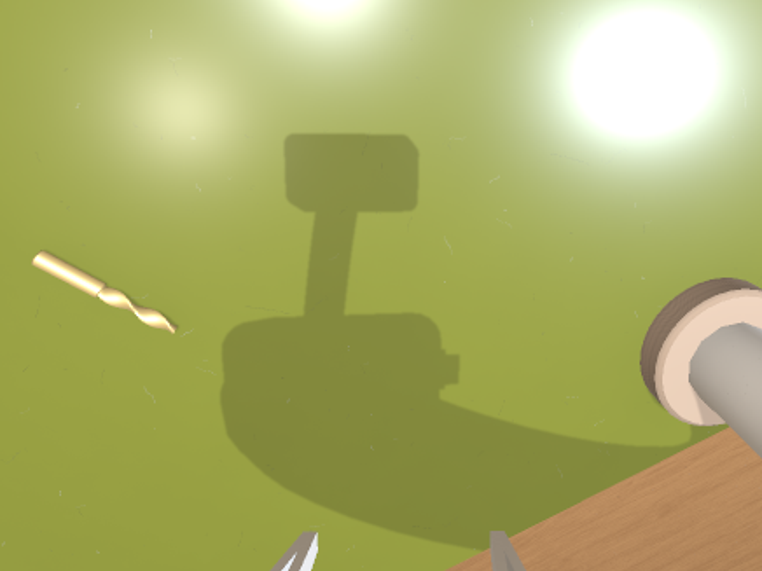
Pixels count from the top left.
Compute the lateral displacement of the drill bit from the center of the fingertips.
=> 14.9 centimeters to the left
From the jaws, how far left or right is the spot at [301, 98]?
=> 5.5 centimeters to the left
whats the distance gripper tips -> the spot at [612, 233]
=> 21.5 centimeters
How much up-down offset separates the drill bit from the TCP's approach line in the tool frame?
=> 3.7 centimeters up
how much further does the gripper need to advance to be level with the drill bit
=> 13.4 centimeters
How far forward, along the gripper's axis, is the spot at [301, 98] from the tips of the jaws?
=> 13.7 centimeters
